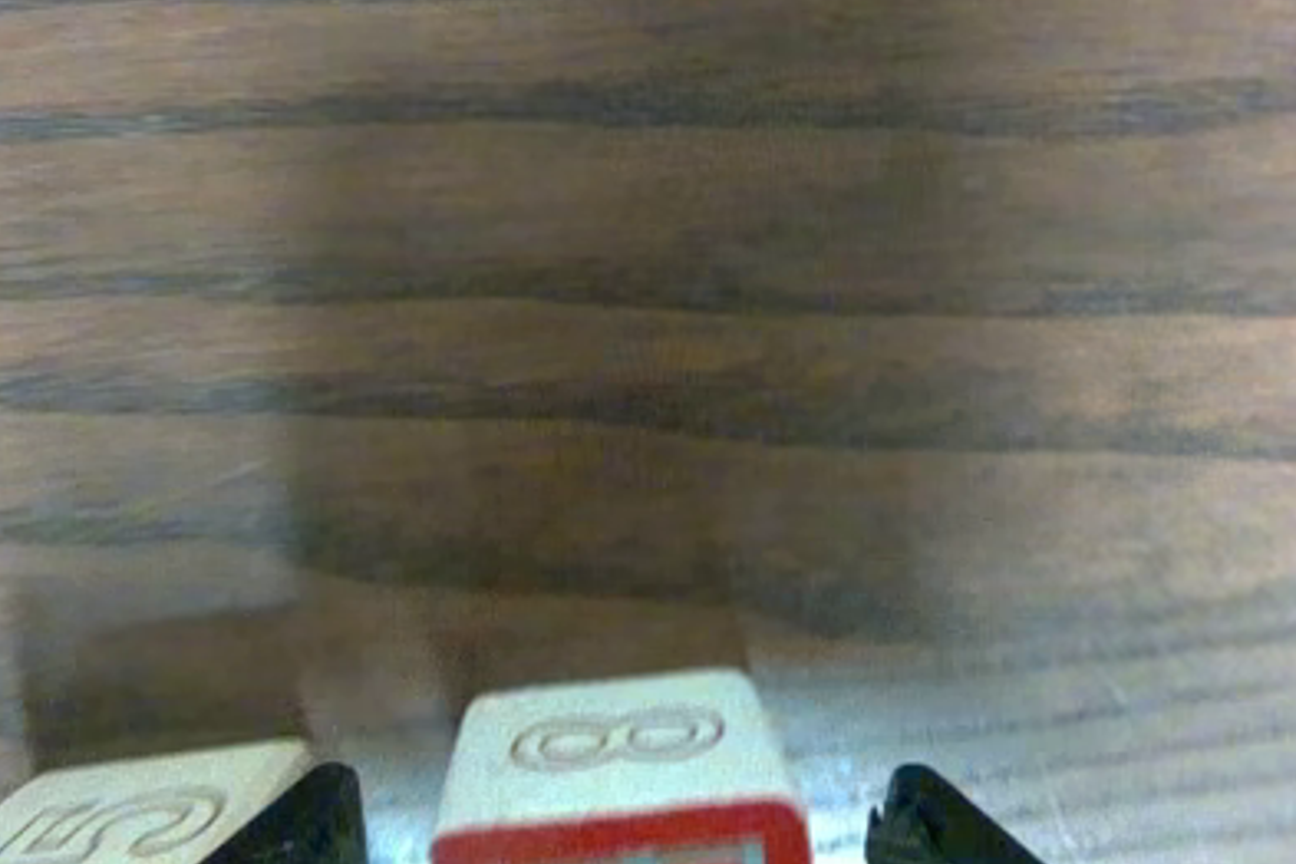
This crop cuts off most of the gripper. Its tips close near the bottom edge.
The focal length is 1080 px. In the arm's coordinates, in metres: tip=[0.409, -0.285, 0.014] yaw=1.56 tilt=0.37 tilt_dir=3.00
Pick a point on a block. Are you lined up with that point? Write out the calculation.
Block: at (621, 829)
Going straight down, the gripper lands at: (601, 828)
Error right in the image ≈ 0.001 m
Error up in the image ≈ 0.006 m
Image right, in the arm's axes = (cos(yaw), sin(yaw)) = (cos(1.56), sin(1.56)) = (0.011, 1.000)
Image up, in the arm's axes = (-sin(yaw), cos(yaw)) = (-1.000, 0.011)
Move = error right × image right + error up × image up = 0.001 × (0.011, 1.000) + 0.006 × (-1.000, 0.011) = (-0.006, 0.001) m
New position = tip + move = (0.409, -0.285) + (-0.006, 0.001) = (0.403, -0.284) m
Length of the move = √((-0.006)² + 0.001²) = 0.006 m
Lined up (within 0.02 m)? 0.006 < 0.02, so yes
